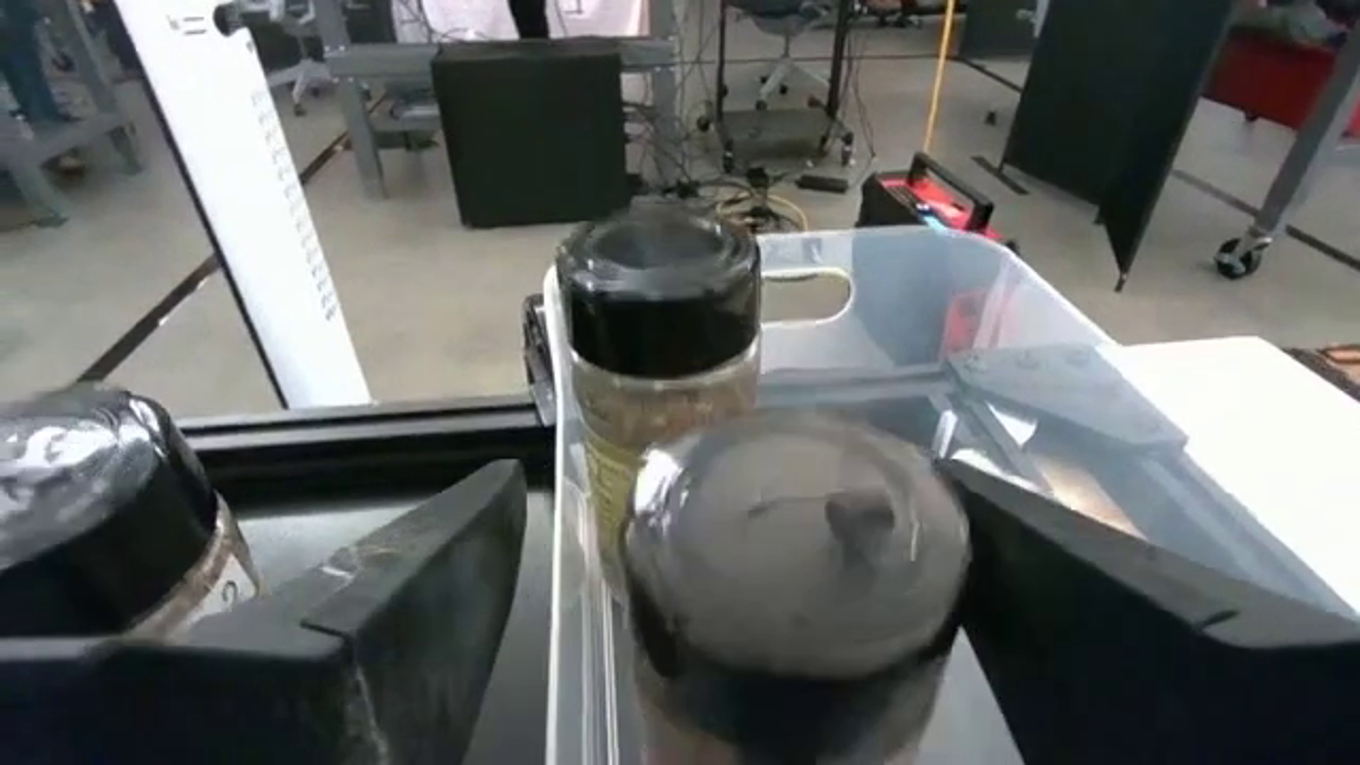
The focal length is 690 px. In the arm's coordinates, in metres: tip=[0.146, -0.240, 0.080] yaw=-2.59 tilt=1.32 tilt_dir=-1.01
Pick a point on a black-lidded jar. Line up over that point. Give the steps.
Black-lidded jar: pixel (795, 532)
Where the gripper would land: (742, 492)
Offset right in the picture ~ 0.005 m
Offset up in the picture ~ -0.021 m
Picture right, in the arm's axes = (cos(yaw), sin(yaw)) = (cos(-2.59), sin(-2.59)) = (-0.852, -0.524)
Picture up, in the arm's axes = (-sin(yaw), cos(yaw)) = (0.524, -0.852)
Move = offset right * picture right + offset up * picture up = 0.005 * (-0.852, -0.524) + (-0.021) * (0.524, -0.852) = (-0.015, 0.015) m
Goal = tip + move = (0.146, -0.240) + (-0.015, 0.015) = (0.131, -0.225) m
Distance to move = sqrt((-0.015)**2 + 0.015**2) = 0.021 m
Lined up before moving (within 0.02 m)? 0.021 >= 0.02, so no
